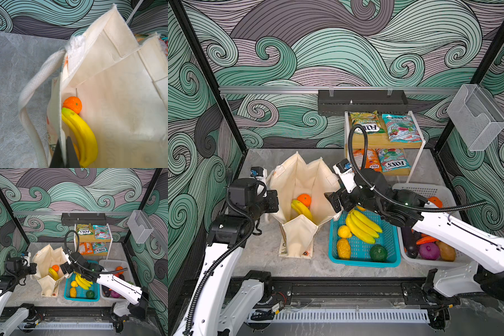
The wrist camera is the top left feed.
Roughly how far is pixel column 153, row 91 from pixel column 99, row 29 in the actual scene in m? 0.16
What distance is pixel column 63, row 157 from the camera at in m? 0.06
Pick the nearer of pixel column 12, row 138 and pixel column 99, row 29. pixel column 99, row 29
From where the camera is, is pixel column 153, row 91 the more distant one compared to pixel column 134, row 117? No
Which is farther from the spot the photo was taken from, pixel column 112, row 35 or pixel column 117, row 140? pixel column 117, row 140
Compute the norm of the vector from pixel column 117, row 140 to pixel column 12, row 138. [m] 0.32
